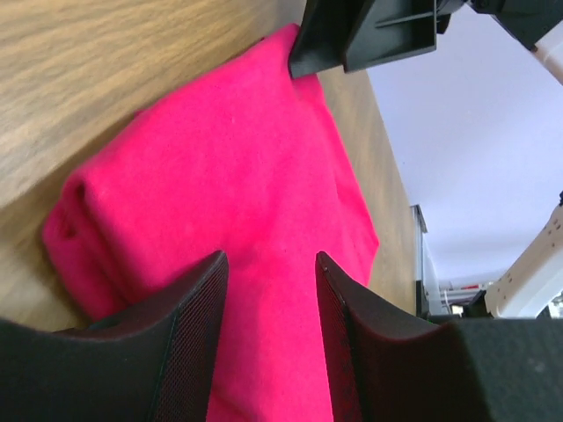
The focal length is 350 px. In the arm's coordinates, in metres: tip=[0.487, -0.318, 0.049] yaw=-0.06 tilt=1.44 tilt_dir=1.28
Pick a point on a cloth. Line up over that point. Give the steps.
Cloth: at (271, 264)
Going straight down, the gripper lands at: (243, 258)
Offset right in the image ≈ 0.018 m
Offset up in the image ≈ 0.001 m
Image right, in the arm's axes = (cos(yaw), sin(yaw)) = (cos(-0.06), sin(-0.06)) = (0.998, -0.060)
Image up, in the arm's axes = (-sin(yaw), cos(yaw)) = (0.060, 0.998)
Move = offset right × image right + offset up × image up = 0.018 × (0.998, -0.060) + 0.001 × (0.060, 0.998) = (0.018, 0.000) m
New position = tip + move = (0.487, -0.318) + (0.018, 0.000) = (0.505, -0.318) m
Length of the move = √(0.018² + 0.000²) = 0.018 m
Already lined up (within 0.02 m)? 0.018 < 0.02, so yes
